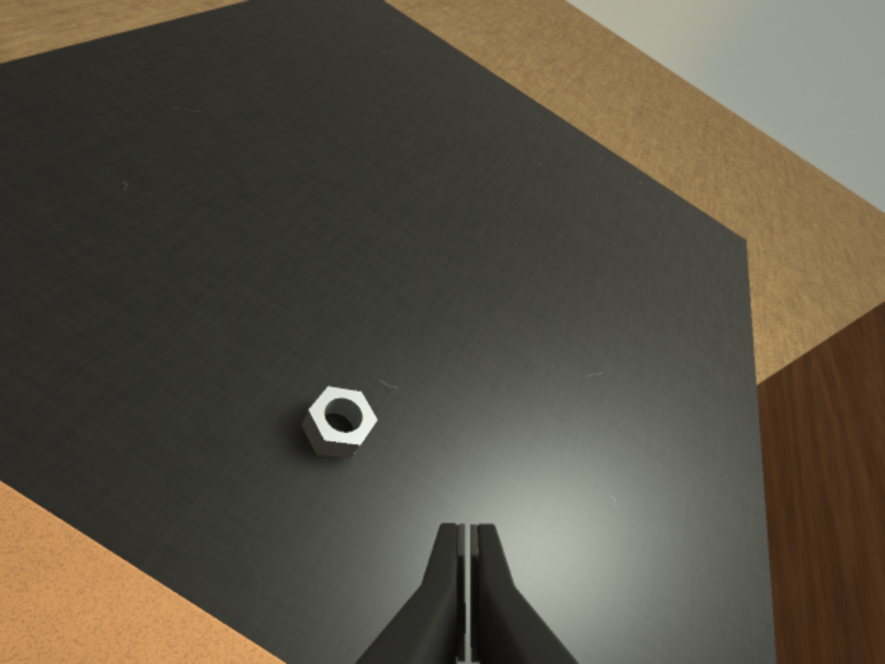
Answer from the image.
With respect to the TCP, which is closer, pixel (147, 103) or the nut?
The nut.
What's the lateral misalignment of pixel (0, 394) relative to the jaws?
Left: 20.7 centimeters.
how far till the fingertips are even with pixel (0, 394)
11.2 centimeters.
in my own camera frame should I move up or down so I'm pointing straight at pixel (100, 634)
Down.
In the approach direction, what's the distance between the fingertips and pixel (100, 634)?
5.7 centimeters.
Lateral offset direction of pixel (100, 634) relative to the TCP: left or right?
Left.
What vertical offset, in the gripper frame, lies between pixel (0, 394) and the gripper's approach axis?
Up: 2.3 centimeters.
